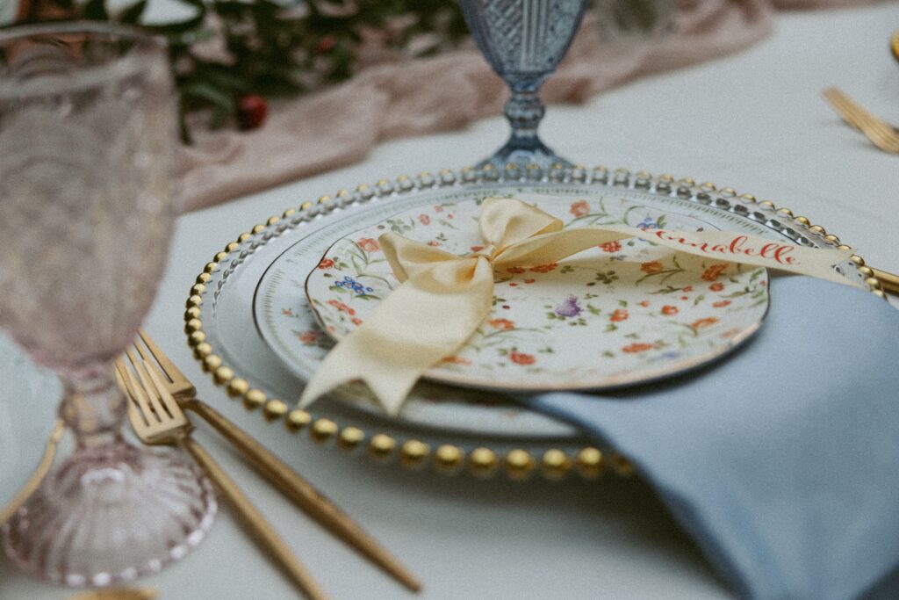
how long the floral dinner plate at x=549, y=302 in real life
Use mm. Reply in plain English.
Best guess, 230 millimeters.
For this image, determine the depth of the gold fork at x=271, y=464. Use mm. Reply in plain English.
561 millimeters, roughly.
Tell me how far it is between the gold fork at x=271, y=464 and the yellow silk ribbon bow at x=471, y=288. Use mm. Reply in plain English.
About 124 millimeters.
